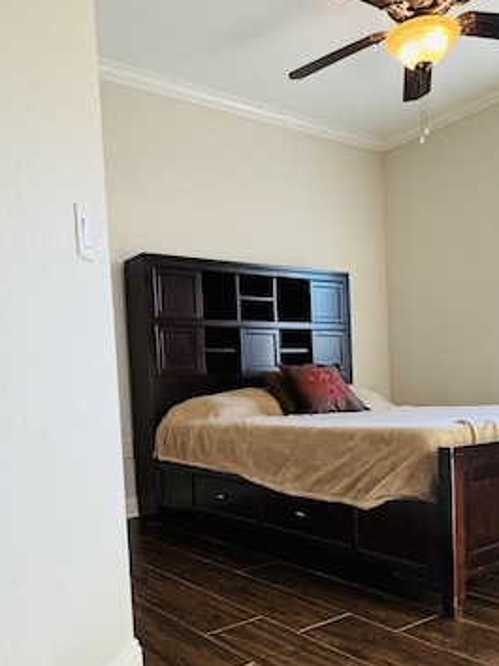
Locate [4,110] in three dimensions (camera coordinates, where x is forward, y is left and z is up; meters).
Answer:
(1.25, 0.44, 0.39)

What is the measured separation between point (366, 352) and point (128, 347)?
6.62 feet

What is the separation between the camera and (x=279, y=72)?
167 inches

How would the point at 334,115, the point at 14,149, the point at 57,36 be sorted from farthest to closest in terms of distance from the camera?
the point at 334,115 > the point at 57,36 > the point at 14,149

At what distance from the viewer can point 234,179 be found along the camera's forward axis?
4.56m

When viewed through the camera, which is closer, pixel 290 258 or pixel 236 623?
pixel 236 623

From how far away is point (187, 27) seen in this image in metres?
3.71

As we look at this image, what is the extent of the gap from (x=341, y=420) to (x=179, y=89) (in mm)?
2583

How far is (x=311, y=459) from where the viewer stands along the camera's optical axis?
248 centimetres

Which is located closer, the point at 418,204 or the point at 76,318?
the point at 76,318

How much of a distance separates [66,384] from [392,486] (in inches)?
48.5

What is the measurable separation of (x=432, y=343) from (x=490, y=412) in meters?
2.09

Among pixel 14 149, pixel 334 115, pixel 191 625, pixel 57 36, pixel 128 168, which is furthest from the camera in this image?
pixel 334 115

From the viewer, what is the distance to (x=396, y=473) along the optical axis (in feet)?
6.90

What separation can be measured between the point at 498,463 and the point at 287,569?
1.01 metres

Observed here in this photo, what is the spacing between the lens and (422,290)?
4917mm

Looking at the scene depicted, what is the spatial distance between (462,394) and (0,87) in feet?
13.1

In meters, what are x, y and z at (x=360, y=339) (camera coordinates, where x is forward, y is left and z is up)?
(5.01, -0.90, -0.10)

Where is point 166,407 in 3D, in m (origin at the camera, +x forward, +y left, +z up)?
(3.72, 0.48, -0.48)

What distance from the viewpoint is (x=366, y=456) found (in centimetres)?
223

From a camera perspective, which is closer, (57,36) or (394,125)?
(57,36)

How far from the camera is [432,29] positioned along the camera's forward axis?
271 centimetres

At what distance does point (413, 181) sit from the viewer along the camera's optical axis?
16.6 ft
